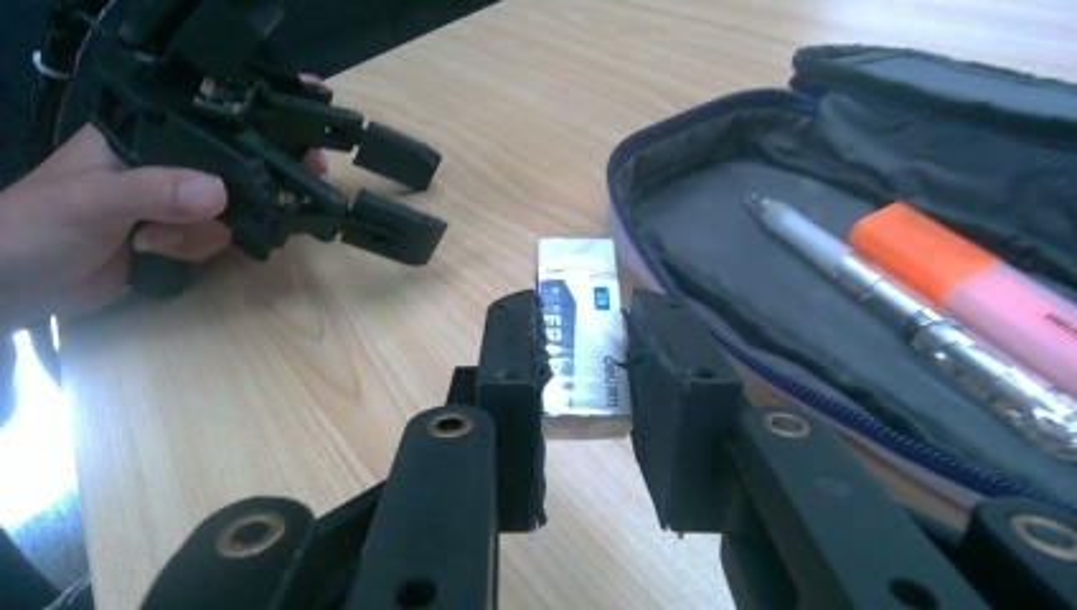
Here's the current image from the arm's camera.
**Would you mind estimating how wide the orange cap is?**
About 36 millimeters

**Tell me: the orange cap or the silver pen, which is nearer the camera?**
The silver pen

